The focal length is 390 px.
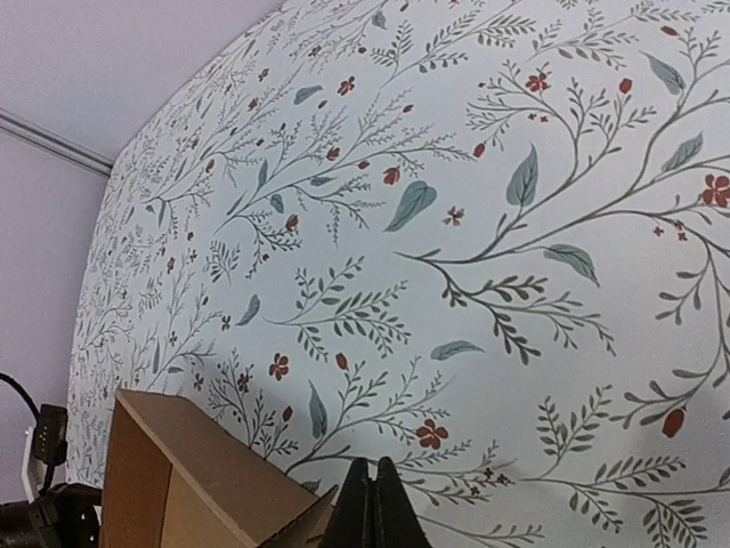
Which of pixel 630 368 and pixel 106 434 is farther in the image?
pixel 106 434

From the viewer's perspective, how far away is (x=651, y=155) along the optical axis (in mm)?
133

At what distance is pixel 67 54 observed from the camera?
409 mm

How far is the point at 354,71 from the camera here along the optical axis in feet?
0.871

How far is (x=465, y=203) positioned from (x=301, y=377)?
0.423 feet

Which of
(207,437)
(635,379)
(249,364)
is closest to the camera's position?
(635,379)

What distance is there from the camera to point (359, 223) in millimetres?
219

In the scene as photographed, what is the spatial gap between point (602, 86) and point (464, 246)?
109mm

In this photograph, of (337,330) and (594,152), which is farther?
(337,330)

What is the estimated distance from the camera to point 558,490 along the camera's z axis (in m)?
0.122

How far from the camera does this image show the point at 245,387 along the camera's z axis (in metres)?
0.237

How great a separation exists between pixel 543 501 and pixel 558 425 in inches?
1.26

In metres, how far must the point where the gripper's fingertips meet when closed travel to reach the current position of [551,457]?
0.081

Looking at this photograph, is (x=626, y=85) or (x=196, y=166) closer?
(x=626, y=85)

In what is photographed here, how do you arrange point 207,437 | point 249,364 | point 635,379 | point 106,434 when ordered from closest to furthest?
1. point 635,379
2. point 207,437
3. point 249,364
4. point 106,434

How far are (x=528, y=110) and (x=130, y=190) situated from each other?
1.853 ft

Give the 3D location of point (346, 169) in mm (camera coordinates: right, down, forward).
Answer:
(-13, -64, 238)

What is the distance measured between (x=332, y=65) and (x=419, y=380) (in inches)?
9.80

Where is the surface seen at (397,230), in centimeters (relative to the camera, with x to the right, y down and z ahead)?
(1.6, -2.2, 20.2)

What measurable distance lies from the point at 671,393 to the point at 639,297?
0.039 metres

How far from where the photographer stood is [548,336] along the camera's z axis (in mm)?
144

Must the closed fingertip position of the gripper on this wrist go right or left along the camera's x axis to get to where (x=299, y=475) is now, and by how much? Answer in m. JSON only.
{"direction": "left", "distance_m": 0.039}

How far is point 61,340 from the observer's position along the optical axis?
1.801 ft

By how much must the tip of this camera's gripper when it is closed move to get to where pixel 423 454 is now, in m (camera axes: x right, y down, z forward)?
(0.024, 0.029, 0.066)

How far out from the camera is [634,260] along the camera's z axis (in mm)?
129

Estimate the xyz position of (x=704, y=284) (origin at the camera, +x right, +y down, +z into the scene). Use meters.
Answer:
(0.129, 0.005, 0.110)

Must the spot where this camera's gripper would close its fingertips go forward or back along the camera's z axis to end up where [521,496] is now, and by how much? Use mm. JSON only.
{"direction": "forward", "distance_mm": 36}
